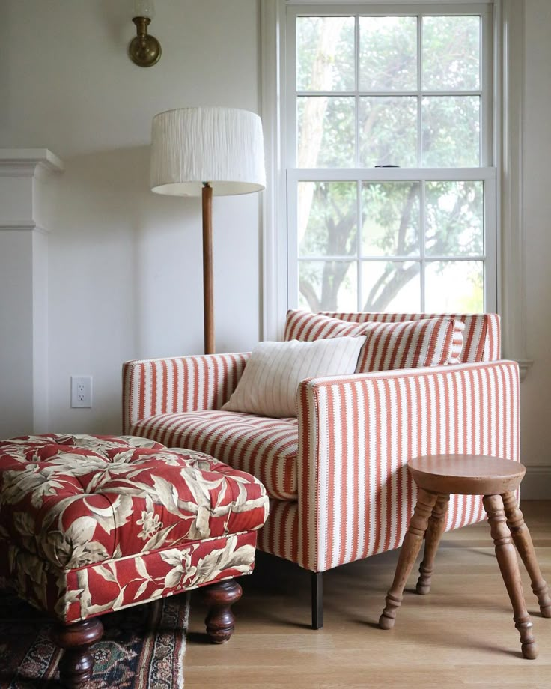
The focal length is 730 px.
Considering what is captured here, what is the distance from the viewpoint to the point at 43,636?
1.70 m

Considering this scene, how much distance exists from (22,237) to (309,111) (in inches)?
50.6

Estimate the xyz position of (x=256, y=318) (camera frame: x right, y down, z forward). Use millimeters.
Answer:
(-79, -106, 3004)

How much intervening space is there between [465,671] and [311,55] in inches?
96.6

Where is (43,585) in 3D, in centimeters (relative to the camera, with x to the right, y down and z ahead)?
(-45, 47, 142)

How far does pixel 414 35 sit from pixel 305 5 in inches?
18.7

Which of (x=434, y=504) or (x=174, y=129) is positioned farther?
(x=174, y=129)

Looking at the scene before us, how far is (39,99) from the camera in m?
2.97

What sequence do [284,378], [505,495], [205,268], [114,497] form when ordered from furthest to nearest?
[205,268] > [284,378] > [505,495] > [114,497]

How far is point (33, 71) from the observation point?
296cm

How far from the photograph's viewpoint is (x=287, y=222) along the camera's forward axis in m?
3.04

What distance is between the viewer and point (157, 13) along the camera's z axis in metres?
2.97

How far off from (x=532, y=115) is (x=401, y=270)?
811 mm

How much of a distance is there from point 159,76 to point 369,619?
223 centimetres

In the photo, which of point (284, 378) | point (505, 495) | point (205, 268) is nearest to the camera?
point (505, 495)

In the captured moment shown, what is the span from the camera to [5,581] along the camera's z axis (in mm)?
2031

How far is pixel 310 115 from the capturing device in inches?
121

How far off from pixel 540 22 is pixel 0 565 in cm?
279

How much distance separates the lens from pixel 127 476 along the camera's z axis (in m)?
1.54

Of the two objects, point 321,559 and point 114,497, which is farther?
point 321,559

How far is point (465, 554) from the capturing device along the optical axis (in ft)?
7.67

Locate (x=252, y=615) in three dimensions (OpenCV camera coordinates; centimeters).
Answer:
(-6, 69, 186)

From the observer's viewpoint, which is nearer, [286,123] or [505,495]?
[505,495]
